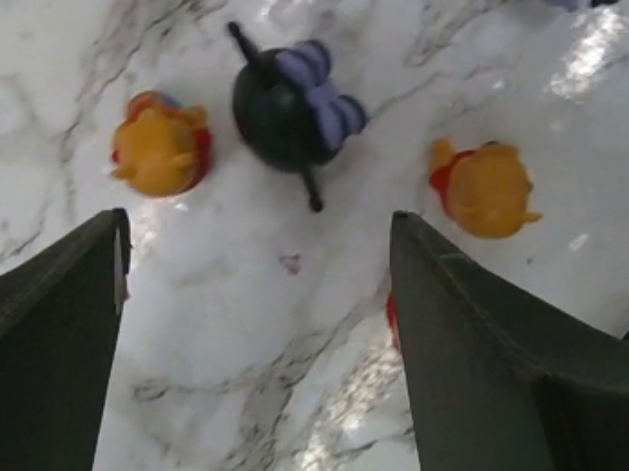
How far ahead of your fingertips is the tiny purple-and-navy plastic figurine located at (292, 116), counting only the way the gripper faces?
Approximately 5 centimetres.

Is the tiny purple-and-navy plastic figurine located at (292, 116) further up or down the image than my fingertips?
Up.

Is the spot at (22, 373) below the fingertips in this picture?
Yes.

